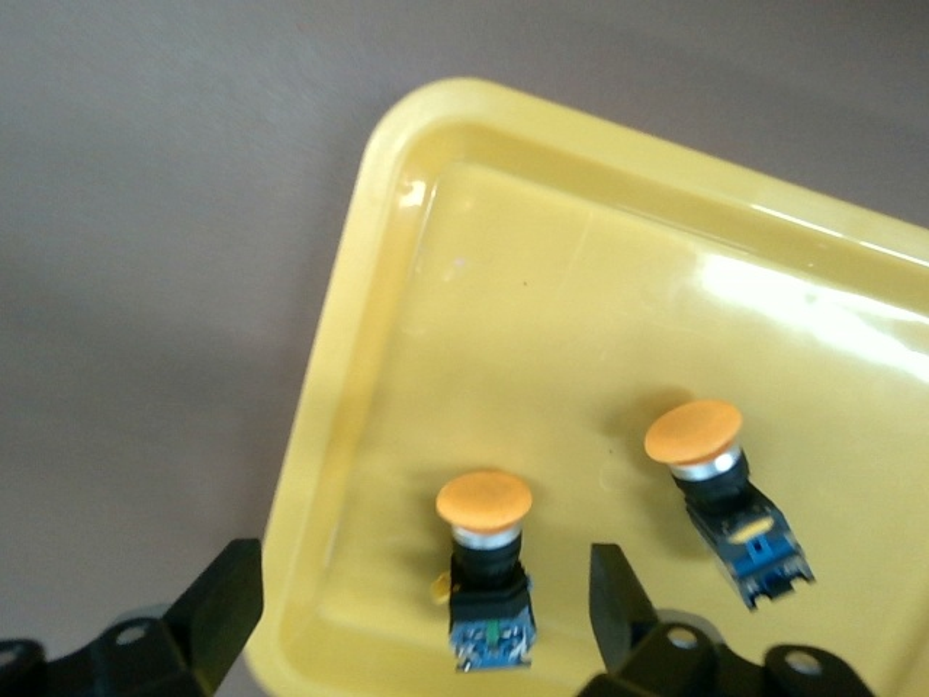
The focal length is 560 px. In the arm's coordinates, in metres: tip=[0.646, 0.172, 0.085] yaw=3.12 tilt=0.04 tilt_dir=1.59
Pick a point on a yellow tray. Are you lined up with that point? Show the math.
Yellow tray: at (553, 275)
Where the gripper would land: (441, 454)
Gap right in the picture ≈ 0.048 m
Gap up in the picture ≈ 0.079 m
Picture right, in the arm's axes = (cos(yaw), sin(yaw)) = (cos(3.12), sin(3.12)) = (-1.000, 0.022)
Picture up, in the arm's axes = (-sin(yaw), cos(yaw)) = (-0.022, -1.000)
Move = gap right × picture right + gap up × picture up = 0.048 × (-1.000, 0.022) + 0.079 × (-0.022, -1.000) = (-0.050, -0.078) m
New position = tip + move = (0.646, 0.172) + (-0.050, -0.078) = (0.596, 0.094) m
Distance to move = √((-0.050)² + (-0.078)²) = 0.093 m
Lined up (within 0.02 m)? 0.093 ≥ 0.02, so no
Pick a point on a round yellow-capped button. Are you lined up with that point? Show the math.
Round yellow-capped button: at (694, 431)
Where the gripper would land: (441, 454)
Gap right in the picture ≈ 0.104 m
Gap up in the picture ≈ 0.016 m
Picture right, in the arm's axes = (cos(yaw), sin(yaw)) = (cos(3.12), sin(3.12)) = (-1.000, 0.022)
Picture up, in the arm's axes = (-sin(yaw), cos(yaw)) = (-0.022, -1.000)
Move = gap right × picture right + gap up × picture up = 0.104 × (-1.000, 0.022) + 0.016 × (-0.022, -1.000) = (-0.104, -0.014) m
New position = tip + move = (0.646, 0.172) + (-0.104, -0.014) = (0.542, 0.158) m
Distance to move = √((-0.104)² + (-0.014)²) = 0.105 m
Lined up (within 0.02 m)? 0.105 ≥ 0.02, so no
